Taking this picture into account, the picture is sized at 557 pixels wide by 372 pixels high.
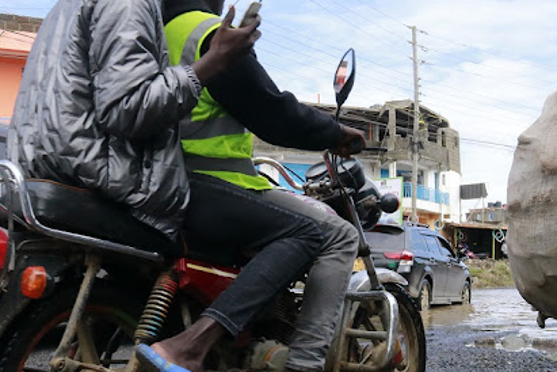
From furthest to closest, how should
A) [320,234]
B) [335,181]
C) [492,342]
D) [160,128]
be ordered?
[492,342]
[335,181]
[320,234]
[160,128]

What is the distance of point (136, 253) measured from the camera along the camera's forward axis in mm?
2702

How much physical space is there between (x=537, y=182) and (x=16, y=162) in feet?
7.90

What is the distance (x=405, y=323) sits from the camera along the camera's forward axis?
416 cm

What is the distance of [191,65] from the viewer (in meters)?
2.76

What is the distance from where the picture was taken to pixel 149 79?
2535 mm

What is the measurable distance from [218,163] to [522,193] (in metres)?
1.69

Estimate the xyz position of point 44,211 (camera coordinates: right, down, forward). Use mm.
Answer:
(-724, 78, 2496)

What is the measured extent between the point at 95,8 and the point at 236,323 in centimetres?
116

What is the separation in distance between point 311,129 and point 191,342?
987mm

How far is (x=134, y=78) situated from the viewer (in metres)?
2.51

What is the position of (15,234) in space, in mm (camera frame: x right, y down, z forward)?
(-836, 153, 2570)

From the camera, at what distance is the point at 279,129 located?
310 centimetres

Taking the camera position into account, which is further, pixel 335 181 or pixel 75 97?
pixel 335 181

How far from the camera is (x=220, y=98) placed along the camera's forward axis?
116 inches

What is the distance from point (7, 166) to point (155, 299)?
0.71m

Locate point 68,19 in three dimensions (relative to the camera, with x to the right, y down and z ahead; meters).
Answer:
(-0.70, -0.56, 2.68)

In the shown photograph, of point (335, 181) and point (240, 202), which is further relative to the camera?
point (335, 181)

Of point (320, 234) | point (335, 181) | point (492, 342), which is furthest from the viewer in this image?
point (492, 342)

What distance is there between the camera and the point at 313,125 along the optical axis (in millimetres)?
3224

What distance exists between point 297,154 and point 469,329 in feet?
103

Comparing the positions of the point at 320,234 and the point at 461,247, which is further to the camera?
the point at 461,247

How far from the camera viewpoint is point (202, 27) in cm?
295
